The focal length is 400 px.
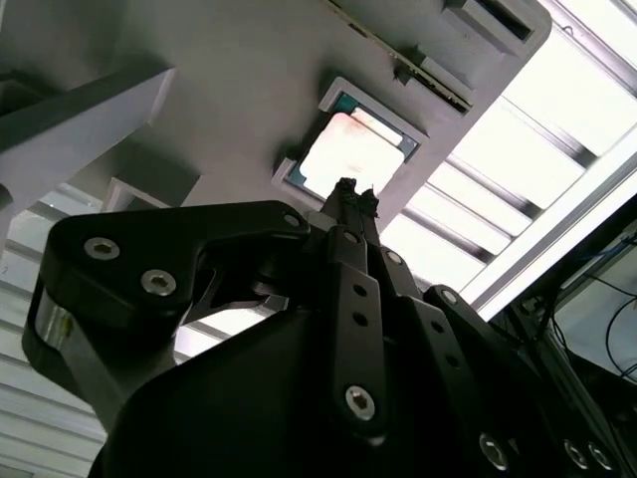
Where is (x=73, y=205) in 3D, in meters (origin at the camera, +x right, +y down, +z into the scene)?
(-0.150, -0.019, 0.242)

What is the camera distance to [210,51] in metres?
0.188

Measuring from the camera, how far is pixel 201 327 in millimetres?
296

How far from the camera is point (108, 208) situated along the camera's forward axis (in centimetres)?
18.9

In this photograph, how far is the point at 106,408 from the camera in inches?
2.64

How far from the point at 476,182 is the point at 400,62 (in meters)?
0.085

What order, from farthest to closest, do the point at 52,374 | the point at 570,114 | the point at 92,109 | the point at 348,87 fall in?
1. the point at 570,114
2. the point at 348,87
3. the point at 92,109
4. the point at 52,374

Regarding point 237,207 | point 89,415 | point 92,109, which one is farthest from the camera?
point 89,415

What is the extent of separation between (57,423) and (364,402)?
41.7 cm

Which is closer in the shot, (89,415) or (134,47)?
(134,47)

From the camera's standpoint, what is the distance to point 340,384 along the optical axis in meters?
0.064

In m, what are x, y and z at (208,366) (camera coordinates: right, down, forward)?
(-0.018, 0.022, 0.066)

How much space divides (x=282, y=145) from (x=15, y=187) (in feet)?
0.429

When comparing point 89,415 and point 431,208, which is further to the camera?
point 89,415

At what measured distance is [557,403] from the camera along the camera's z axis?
9.0 centimetres

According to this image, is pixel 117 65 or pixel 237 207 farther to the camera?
pixel 117 65

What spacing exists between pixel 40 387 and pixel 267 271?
0.341 metres

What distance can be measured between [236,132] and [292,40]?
0.177ft

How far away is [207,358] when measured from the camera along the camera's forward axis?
0.068 meters

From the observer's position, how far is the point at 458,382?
77 mm

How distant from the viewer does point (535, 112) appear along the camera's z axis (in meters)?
0.207

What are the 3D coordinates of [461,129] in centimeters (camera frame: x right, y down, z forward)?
(7.5, -5.6, 20.5)

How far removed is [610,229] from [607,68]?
3.394 ft
